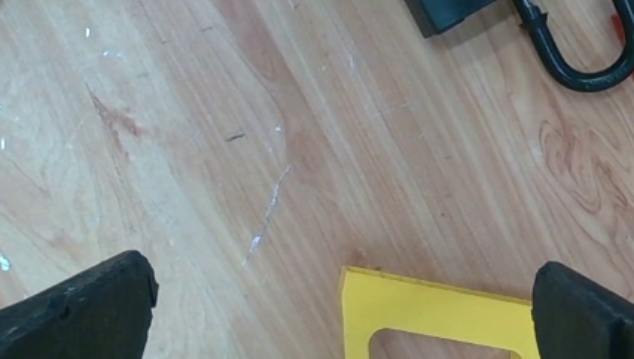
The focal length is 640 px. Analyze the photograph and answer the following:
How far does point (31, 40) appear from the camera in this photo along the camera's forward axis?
0.842ft

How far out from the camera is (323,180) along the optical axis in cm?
26.5

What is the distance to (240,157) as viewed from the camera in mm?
263

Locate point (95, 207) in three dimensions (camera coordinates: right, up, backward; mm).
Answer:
(-87, -11, -261)

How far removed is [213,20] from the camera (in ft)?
0.853

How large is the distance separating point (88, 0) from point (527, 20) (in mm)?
175

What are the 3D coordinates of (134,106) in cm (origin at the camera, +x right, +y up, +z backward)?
(-7.2, 2.9, -26.0)

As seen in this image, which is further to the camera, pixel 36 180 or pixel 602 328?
pixel 36 180

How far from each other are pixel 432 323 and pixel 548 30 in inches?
5.06

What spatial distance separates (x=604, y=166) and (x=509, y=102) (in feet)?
0.170

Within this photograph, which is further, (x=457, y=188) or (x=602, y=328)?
(x=457, y=188)

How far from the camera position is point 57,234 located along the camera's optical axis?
0.260 meters

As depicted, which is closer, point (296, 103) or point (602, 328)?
point (602, 328)

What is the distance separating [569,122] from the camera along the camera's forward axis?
0.269 m

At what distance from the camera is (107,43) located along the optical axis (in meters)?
0.258

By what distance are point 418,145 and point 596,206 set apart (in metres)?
0.084

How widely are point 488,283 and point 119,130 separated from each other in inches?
6.51

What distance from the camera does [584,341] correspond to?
0.108 meters

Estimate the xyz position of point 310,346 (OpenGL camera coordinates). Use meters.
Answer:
(-0.002, -0.070, -0.267)

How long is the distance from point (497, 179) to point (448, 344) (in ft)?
0.243

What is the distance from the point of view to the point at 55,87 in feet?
0.846
